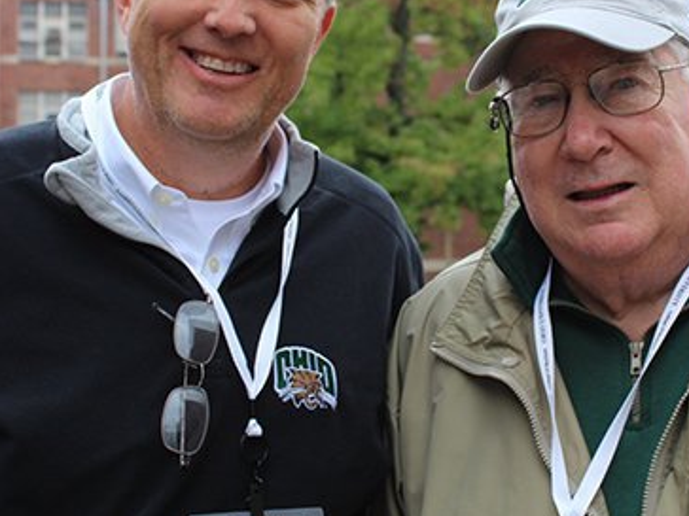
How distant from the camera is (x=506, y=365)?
2.84m

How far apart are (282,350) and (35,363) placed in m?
0.50

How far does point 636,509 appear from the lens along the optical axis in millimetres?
2630

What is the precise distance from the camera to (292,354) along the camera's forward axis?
2854 millimetres

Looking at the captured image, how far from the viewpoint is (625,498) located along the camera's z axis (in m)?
2.65

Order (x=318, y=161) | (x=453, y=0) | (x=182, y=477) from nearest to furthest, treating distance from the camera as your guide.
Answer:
(x=182, y=477), (x=318, y=161), (x=453, y=0)

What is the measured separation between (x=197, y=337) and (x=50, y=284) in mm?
313

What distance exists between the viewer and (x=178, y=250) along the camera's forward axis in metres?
2.81

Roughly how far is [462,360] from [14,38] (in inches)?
1990

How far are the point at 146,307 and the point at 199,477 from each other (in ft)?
1.16

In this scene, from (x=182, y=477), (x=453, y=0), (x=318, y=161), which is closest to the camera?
(x=182, y=477)

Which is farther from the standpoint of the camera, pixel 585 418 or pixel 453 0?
pixel 453 0

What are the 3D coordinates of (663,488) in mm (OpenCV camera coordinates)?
(612, 443, 2585)

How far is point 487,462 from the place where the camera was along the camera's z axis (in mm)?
2809

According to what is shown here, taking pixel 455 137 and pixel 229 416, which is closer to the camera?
pixel 229 416

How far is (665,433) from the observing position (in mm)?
2616

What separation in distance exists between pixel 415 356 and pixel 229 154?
63cm

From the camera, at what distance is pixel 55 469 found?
2661 millimetres

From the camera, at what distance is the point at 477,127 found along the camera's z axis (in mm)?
23574

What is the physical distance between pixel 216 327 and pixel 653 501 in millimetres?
919

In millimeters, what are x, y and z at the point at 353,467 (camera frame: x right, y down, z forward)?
(19, 446, 2894)

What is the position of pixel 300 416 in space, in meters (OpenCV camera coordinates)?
(-0.09, 0.33, 2.84)
